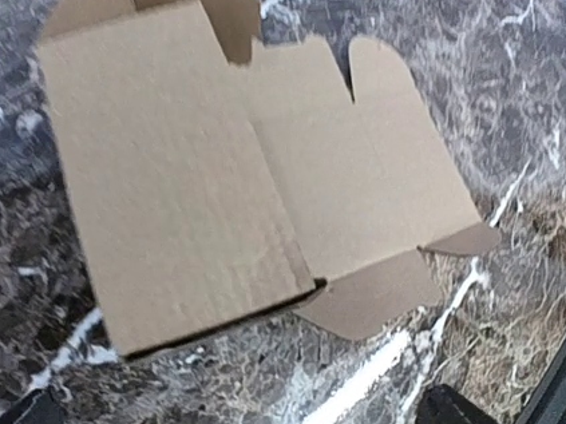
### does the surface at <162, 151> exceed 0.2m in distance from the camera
no

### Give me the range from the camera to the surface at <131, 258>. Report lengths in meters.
That's 0.120m.

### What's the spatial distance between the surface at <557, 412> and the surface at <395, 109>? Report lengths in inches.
approx 10.1in

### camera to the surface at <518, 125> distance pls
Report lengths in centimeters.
It's roughly 35.1cm from the lens.

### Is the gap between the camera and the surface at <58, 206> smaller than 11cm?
no

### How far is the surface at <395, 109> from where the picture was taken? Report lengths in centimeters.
The camera is 30.7cm from the surface at <395, 109>.

